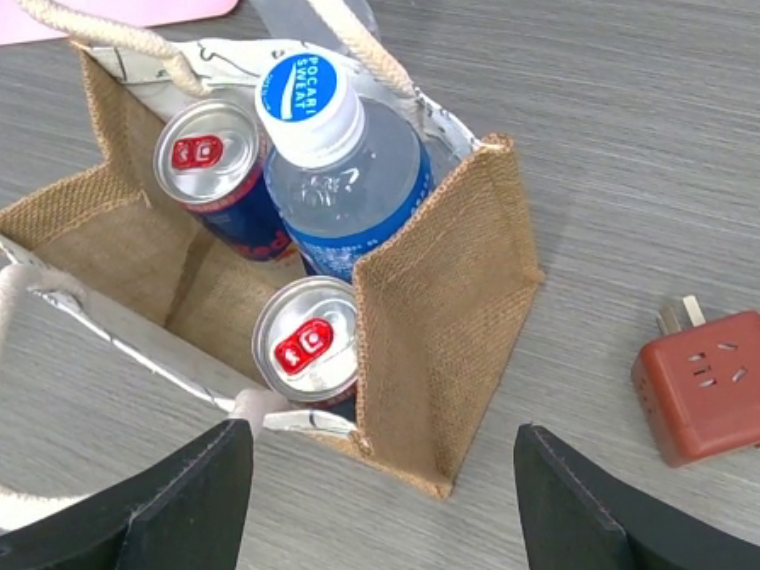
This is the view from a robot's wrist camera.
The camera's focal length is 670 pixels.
(1) Estimate how far the red plug adapter at (714, 387) lies from the canvas bag at (102, 244) in the physical scene. No need to be exact. Use a full sentence.
Solution: The straight-line distance between the canvas bag at (102, 244) and the red plug adapter at (714, 387) is 0.30 m.
(2) Quick check: the blue-capped bottle at (347, 171) wider than 0.03 m? Write 1 for yes and 0 for no.
Solution: 1
